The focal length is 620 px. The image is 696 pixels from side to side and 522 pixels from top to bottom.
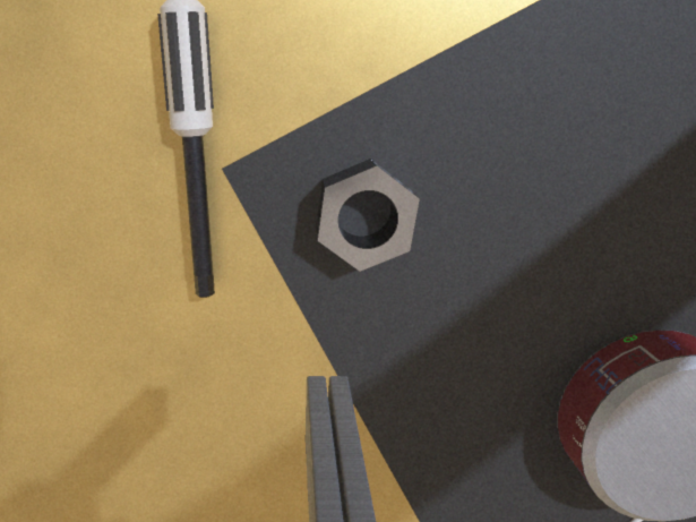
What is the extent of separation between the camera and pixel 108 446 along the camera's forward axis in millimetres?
298

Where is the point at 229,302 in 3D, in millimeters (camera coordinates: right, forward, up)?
(-55, 281, -19)

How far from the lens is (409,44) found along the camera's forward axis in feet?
0.834

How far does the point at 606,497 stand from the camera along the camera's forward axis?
11.44 inches

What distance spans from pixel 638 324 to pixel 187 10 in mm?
244

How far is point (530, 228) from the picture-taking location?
0.929ft

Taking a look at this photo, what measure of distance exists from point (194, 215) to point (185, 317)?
0.054 meters

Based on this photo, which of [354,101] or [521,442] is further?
[521,442]

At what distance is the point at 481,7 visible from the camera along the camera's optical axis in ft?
0.829

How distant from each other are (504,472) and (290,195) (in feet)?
0.590

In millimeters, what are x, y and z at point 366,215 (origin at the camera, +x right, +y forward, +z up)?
(8, 274, 20)

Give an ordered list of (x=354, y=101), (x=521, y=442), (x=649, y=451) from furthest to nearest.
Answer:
(x=521, y=442) > (x=649, y=451) > (x=354, y=101)

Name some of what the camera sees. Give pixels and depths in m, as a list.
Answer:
- can [666,425]: 0.279 m
- screwdriver [190,117]: 0.237 m
- nut [379,240]: 0.264 m

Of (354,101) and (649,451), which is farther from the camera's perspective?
(649,451)

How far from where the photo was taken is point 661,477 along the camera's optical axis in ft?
0.944

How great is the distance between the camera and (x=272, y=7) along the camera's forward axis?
0.245 m

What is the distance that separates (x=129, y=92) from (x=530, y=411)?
0.238m

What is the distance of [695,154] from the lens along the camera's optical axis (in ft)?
0.918
